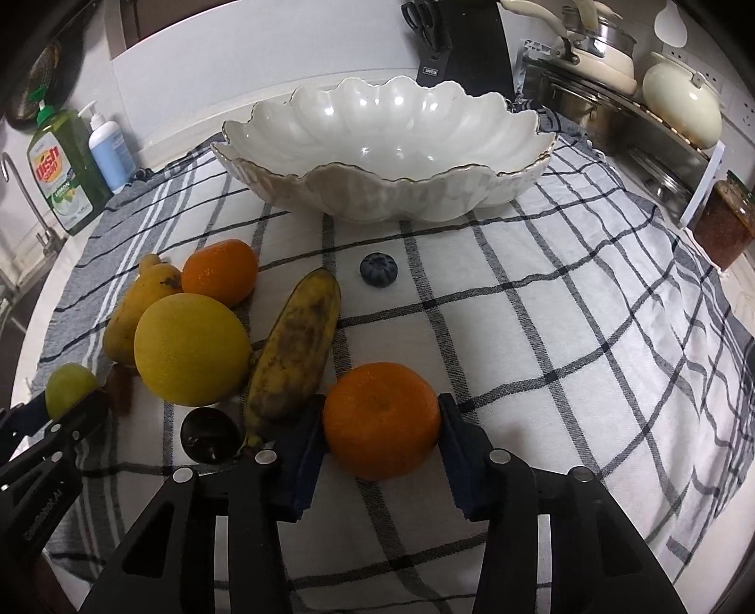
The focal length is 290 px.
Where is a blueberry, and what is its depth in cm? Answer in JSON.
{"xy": [378, 270], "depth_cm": 16.0}
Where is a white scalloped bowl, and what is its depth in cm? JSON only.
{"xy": [496, 182], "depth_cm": 13.6}
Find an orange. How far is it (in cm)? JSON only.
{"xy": [381, 420], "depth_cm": 9.0}
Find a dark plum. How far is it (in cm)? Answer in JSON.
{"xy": [210, 434], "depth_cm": 10.4}
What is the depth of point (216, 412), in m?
0.11
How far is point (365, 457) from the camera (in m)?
0.09
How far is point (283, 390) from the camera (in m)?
0.11
